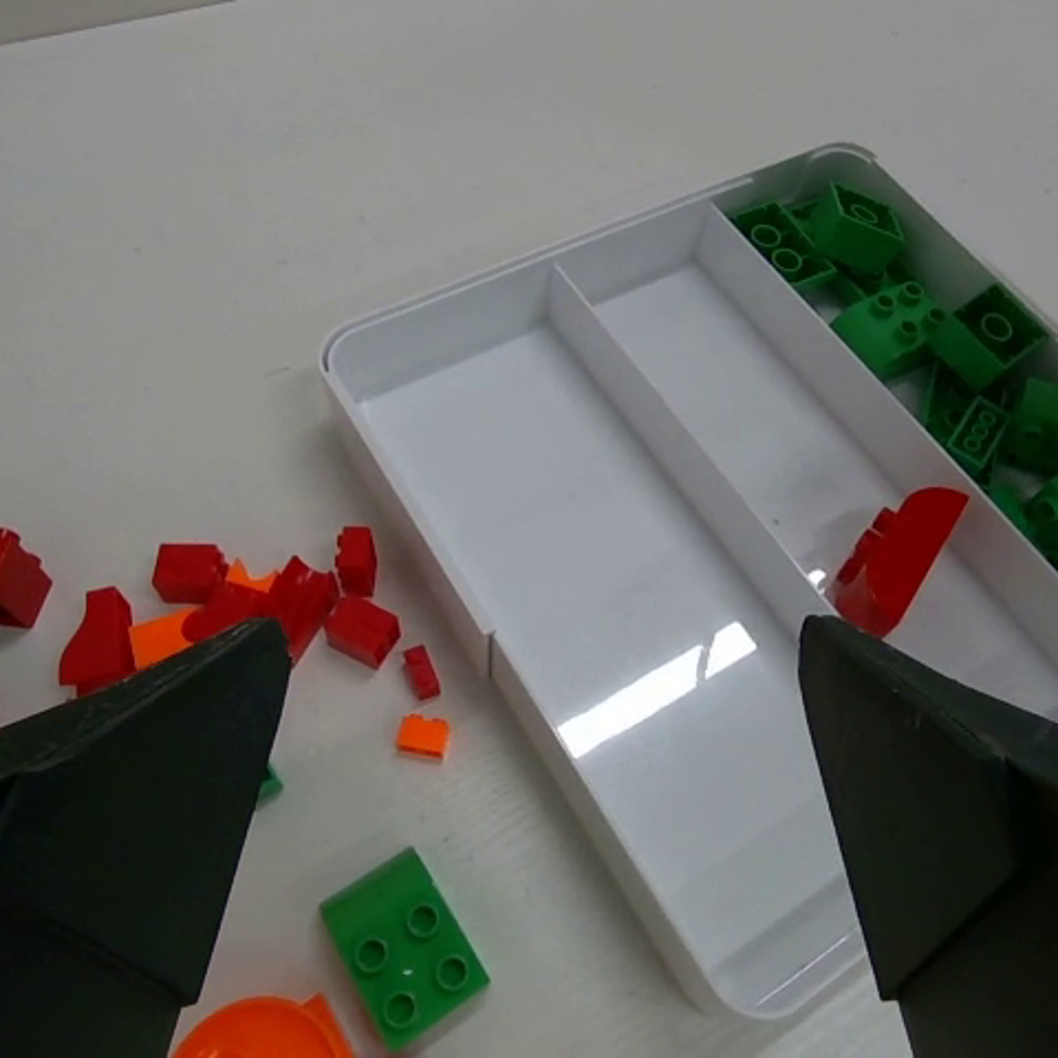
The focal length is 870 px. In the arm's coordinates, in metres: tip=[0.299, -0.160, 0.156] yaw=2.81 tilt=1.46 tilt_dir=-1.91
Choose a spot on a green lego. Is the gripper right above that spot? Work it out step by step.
Green lego: pixel (415, 968)
Where the gripper would land: (516, 844)
Offset right in the picture ≈ -0.027 m
Offset up in the picture ≈ -0.038 m
Picture right, in the arm's axes = (cos(yaw), sin(yaw)) = (cos(2.81), sin(2.81)) = (-0.946, 0.326)
Picture up, in the arm's axes = (-sin(yaw), cos(yaw)) = (-0.326, -0.946)
Move = offset right × picture right + offset up × picture up = -0.027 × (-0.946, 0.326) + (-0.038) × (-0.326, -0.946) = (0.038, 0.027) m
New position = tip + move = (0.299, -0.160) + (0.038, 0.027) = (0.337, -0.133) m
Length of the move = √(0.038² + 0.027²) = 0.047 m
Lined up (within 0.02 m)? 0.047 ≥ 0.02, so no
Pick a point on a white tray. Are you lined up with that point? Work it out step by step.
White tray: pixel (631, 452)
Where the gripper would land: (516, 844)
Offset right in the picture ≈ 0.042 m
Offset up in the picture ≈ 0.150 m
Picture right, in the arm's axes = (cos(yaw), sin(yaw)) = (cos(2.81), sin(2.81)) = (-0.946, 0.326)
Picture up, in the arm's axes = (-sin(yaw), cos(yaw)) = (-0.326, -0.946)
Move = offset right × picture right + offset up × picture up = 0.042 × (-0.946, 0.326) + 0.150 × (-0.326, -0.946) = (-0.089, -0.128) m
New position = tip + move = (0.299, -0.160) + (-0.089, -0.128) = (0.210, -0.288) m
Length of the move = √((-0.089)² + (-0.128)²) = 0.156 m
Lined up (within 0.02 m)? 0.156 ≥ 0.02, so no
